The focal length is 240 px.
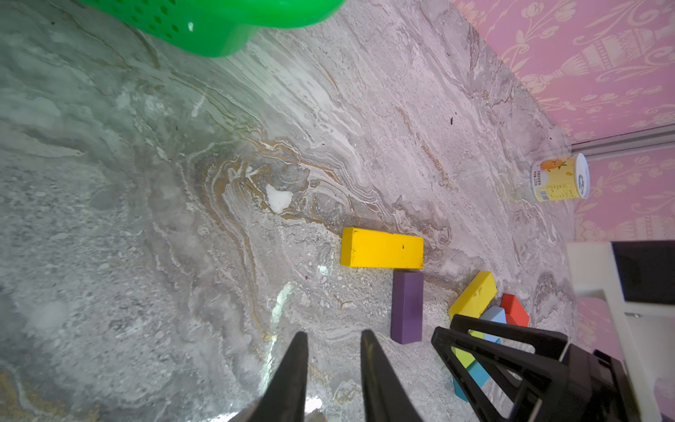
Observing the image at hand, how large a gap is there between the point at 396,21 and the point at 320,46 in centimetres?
11.9

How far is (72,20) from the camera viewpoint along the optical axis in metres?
0.123

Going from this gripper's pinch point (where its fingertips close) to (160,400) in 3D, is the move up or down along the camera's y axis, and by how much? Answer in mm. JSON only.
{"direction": "down", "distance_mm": 50}

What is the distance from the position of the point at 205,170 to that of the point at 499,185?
1.331 feet

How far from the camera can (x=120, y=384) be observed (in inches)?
4.84

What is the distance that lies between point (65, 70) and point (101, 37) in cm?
2.5

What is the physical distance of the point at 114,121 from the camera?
129mm

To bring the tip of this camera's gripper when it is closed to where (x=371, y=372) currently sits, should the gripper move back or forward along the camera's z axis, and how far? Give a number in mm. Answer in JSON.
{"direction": "back", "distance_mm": 24}

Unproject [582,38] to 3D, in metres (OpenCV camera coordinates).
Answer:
(0.376, -0.239, 0.357)

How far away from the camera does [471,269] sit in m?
0.312

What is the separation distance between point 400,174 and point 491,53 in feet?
1.023

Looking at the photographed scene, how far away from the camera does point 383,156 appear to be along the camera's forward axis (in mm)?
238

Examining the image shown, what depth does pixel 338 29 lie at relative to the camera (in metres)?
0.218

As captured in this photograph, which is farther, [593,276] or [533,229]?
[533,229]

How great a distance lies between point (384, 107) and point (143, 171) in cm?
20.9

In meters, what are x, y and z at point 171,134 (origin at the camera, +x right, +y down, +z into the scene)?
(-0.098, -0.042, 0.143)

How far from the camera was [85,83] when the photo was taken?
12.4 centimetres

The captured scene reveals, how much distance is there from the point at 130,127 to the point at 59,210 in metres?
0.051

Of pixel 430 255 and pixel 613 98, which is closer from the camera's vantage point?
pixel 430 255

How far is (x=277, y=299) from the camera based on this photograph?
0.171 metres

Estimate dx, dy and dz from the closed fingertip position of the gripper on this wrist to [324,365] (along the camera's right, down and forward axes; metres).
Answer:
(-0.008, 0.067, 0.092)

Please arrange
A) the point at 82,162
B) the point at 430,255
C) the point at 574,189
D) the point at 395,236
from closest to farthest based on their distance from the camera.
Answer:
1. the point at 82,162
2. the point at 395,236
3. the point at 430,255
4. the point at 574,189

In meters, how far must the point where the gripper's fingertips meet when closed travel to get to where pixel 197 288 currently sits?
0.097

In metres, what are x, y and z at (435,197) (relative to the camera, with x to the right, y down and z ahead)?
(0.120, -0.012, 0.280)

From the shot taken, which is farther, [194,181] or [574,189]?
[574,189]

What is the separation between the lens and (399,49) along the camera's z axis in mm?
264

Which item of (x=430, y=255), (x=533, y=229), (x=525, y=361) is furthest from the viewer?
(x=533, y=229)
